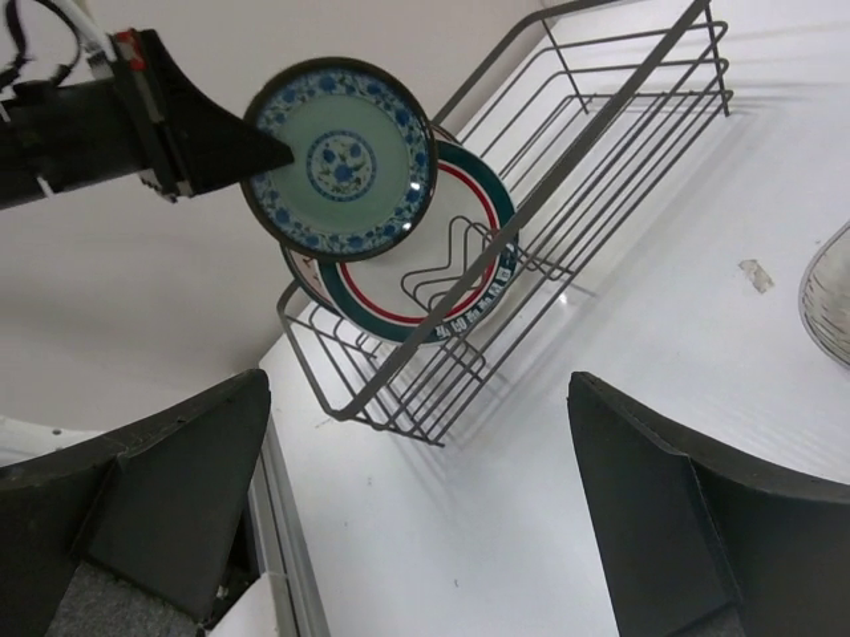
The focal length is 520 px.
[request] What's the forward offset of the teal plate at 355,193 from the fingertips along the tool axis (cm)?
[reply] Around 25.6 centimetres.
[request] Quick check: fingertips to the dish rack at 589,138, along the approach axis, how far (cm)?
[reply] Around 23.1 centimetres.
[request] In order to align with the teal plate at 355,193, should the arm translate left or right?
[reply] Left.
